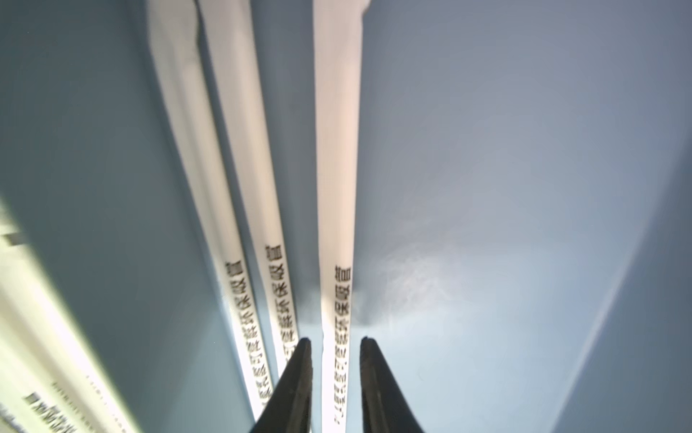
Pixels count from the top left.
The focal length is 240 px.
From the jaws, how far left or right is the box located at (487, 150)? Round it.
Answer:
0.04 meters right
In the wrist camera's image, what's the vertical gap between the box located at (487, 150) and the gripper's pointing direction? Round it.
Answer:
0.07 meters up
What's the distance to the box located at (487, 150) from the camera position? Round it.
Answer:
Approx. 0.07 meters
